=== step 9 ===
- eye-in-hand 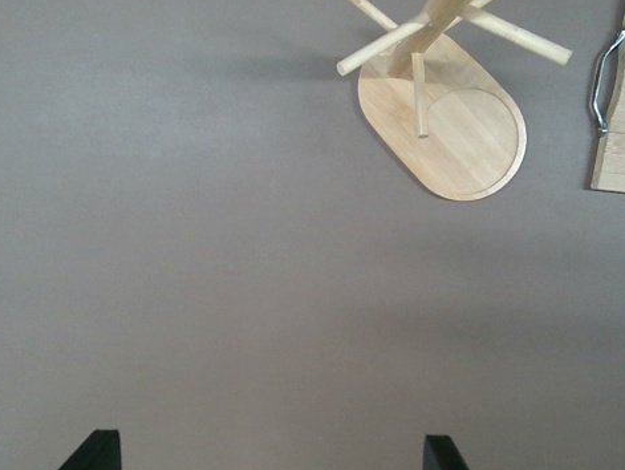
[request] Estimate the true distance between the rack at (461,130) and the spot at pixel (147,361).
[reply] 47.9 cm.
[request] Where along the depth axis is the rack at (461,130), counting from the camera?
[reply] 59.9 cm.
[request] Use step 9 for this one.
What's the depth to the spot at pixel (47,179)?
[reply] 62.3 cm.
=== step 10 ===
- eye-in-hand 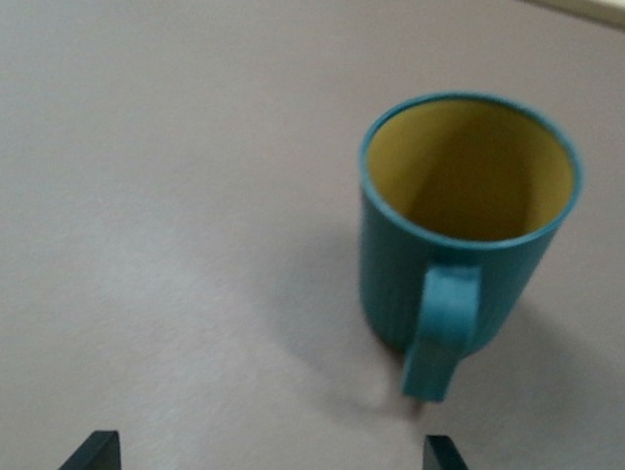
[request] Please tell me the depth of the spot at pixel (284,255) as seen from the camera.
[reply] 29.1 cm.
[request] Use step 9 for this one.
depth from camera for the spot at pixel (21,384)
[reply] 65.8 cm.
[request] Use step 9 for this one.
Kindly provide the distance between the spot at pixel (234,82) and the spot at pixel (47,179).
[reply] 25.6 cm.
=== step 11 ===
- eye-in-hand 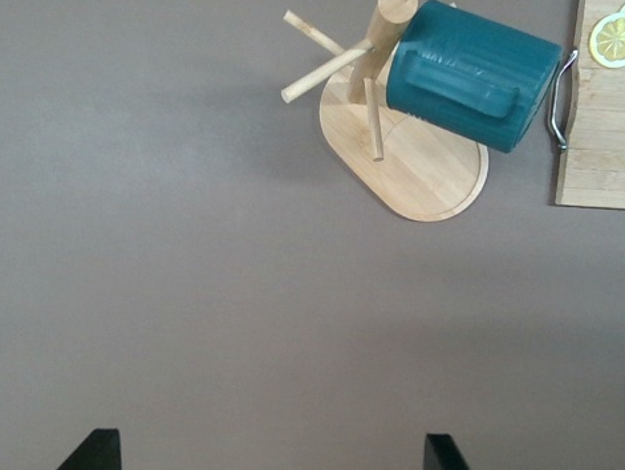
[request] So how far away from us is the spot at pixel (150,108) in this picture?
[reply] 60.7 cm.
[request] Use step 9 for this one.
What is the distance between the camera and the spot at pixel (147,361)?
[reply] 65.2 cm.
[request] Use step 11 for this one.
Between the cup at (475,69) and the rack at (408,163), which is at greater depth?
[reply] The rack.
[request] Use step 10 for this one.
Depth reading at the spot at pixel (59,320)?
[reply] 27.1 cm.
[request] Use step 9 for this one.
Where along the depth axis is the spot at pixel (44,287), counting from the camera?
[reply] 64.0 cm.
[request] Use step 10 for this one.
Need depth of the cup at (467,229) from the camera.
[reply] 26.7 cm.
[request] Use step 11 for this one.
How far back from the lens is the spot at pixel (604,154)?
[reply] 60.0 cm.
